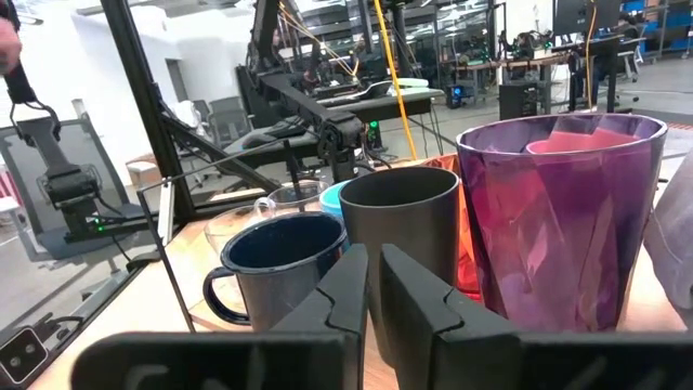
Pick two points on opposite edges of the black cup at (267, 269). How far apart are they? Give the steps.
Real span ≈ 12.6 cm
Edges: (220, 317), (323, 213)
Span in pixels = √((323 − 220)² + (317 − 213)²) = 146 px
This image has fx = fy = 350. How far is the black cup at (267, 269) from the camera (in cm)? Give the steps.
Depth = focal length × real span / span in pixels = 350 × 12.6 / 146 = 30.2 cm
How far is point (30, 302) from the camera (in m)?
2.36
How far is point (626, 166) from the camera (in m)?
0.15
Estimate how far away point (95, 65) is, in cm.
385.5
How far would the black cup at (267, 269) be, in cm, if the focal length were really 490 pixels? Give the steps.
Depth = focal length × real span / span in pixels = 490 × 12.6 / 146 = 42.3 cm
